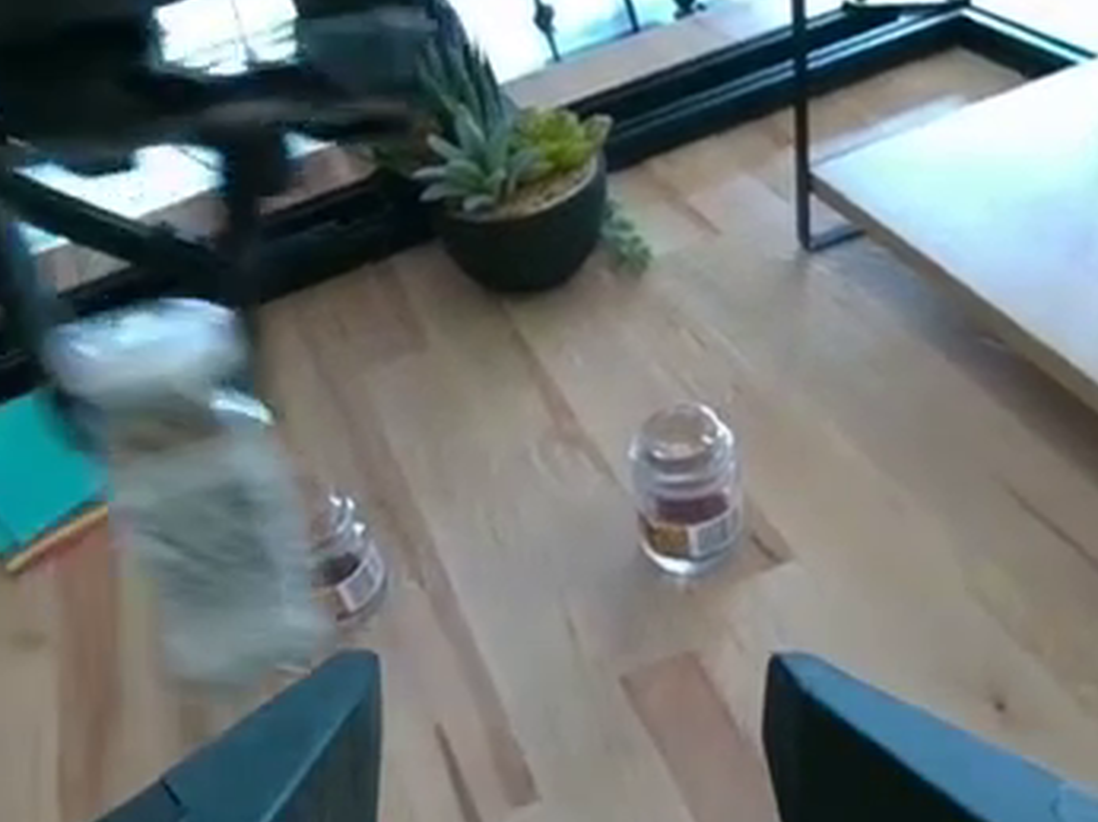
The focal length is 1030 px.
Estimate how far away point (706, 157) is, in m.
0.641
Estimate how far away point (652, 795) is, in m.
0.351
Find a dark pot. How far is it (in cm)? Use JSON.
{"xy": [522, 255], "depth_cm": 55.1}
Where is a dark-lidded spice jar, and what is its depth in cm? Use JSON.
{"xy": [687, 449], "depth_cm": 38.0}
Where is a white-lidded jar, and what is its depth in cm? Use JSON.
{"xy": [141, 360], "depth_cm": 27.5}
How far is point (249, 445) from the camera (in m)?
0.290
